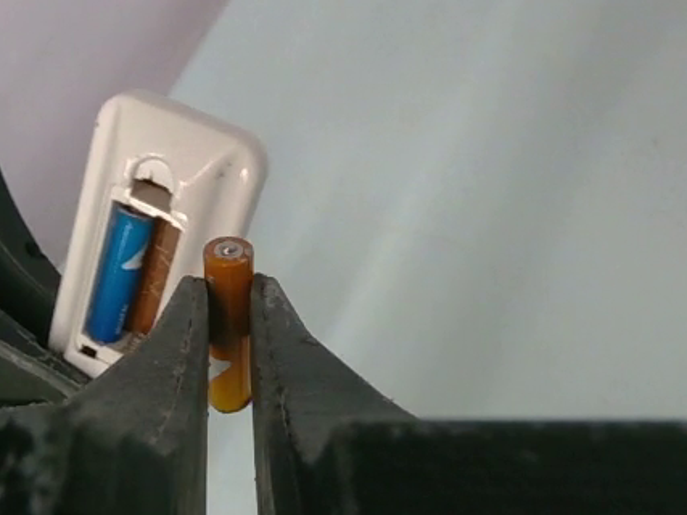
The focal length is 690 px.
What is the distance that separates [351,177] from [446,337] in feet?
0.56

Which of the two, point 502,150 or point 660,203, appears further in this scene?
point 502,150

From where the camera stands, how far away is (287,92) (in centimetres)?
69.0

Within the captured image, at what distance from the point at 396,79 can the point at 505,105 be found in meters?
0.11

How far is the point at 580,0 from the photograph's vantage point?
0.61 m

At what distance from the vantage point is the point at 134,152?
17.5 cm

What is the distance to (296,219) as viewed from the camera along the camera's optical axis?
61.2 centimetres

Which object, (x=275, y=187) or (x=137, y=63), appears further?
(x=137, y=63)

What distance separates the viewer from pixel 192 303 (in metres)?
0.12

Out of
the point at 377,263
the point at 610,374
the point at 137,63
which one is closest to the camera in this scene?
the point at 610,374

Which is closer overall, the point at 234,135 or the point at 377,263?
the point at 234,135

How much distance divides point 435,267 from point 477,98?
16.0 cm

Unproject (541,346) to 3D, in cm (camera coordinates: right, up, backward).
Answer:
(12.8, -5.8, -49.0)

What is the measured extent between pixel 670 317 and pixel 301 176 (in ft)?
1.02

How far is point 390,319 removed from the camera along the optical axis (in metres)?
0.54

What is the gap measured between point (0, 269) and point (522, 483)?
0.23 meters

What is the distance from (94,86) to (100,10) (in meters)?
0.08

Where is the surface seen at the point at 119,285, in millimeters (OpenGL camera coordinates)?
(-63, -8, -187)

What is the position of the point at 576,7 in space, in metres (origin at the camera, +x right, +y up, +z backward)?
(0.195, 0.213, -0.609)

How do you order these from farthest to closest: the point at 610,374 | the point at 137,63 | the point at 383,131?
the point at 137,63
the point at 383,131
the point at 610,374

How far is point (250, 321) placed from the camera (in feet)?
0.44

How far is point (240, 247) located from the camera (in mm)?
137

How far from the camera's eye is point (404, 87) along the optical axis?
638mm
